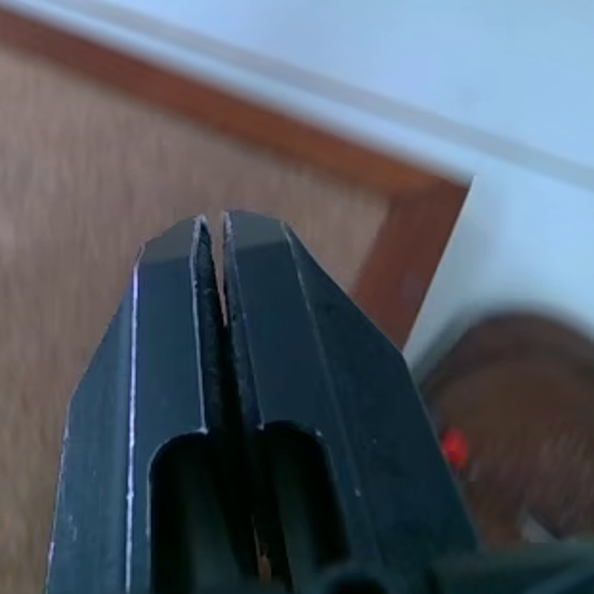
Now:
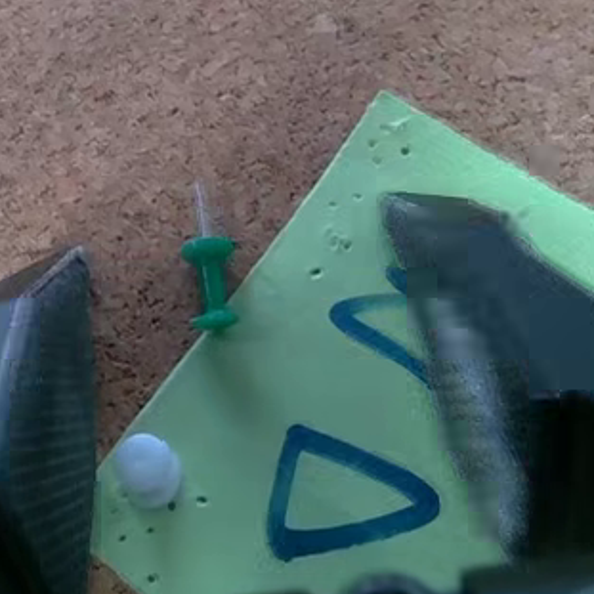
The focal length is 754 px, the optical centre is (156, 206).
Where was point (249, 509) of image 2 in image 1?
out of view
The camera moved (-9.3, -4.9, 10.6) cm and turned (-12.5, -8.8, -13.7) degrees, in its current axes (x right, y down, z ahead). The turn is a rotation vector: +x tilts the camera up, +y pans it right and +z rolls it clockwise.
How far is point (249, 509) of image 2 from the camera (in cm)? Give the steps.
Match in image 1: out of view, so can't triangulate
Depth by eye ≈ 10.2 cm
